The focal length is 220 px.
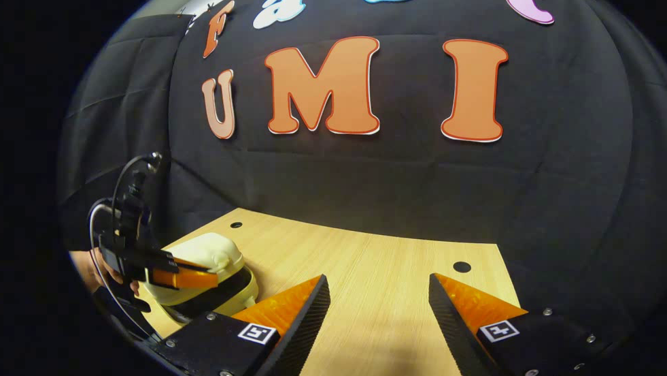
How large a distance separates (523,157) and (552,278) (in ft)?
1.97

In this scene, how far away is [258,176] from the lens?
77.7cm

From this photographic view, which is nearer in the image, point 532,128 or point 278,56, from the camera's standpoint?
point 532,128

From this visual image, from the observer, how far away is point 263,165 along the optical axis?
737 millimetres

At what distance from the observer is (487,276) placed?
1.379 ft

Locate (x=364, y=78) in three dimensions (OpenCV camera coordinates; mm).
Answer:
(62, -299, 479)

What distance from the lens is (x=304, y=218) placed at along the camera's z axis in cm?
78.2

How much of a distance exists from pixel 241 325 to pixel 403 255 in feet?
1.86

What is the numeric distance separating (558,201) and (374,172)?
0.57 metres

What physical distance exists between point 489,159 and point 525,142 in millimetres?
115

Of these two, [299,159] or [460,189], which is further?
[299,159]

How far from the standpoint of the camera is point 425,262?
52.7 centimetres

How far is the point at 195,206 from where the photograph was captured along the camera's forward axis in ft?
2.68

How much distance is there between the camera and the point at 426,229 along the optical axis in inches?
24.26

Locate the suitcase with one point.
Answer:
(221, 249)

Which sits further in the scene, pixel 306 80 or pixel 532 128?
pixel 306 80

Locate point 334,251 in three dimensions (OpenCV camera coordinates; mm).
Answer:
(-1, 202, 619)

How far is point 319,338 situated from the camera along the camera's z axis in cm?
33.0
